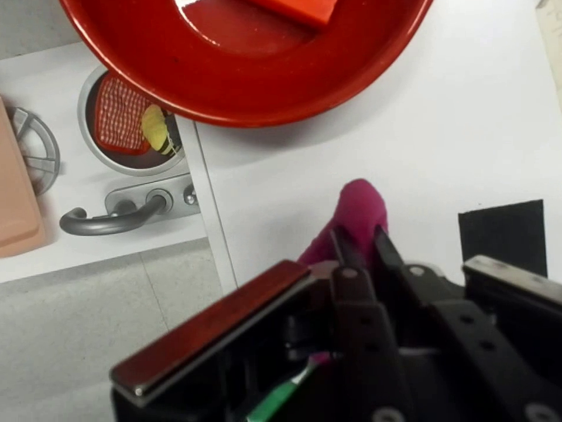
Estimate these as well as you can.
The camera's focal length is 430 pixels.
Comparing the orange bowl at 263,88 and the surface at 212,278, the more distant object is the surface at 212,278.
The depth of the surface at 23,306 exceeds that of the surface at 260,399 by 1.031 metres.
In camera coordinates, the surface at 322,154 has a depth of 0.238 metres.
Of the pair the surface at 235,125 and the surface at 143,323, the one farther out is the surface at 143,323.
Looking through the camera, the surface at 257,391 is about 0.105 metres away.
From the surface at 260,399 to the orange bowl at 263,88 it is 0.146 metres.
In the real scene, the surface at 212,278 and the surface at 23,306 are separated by 0.500 metres, point to point.
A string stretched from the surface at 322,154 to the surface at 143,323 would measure 1.051 metres.
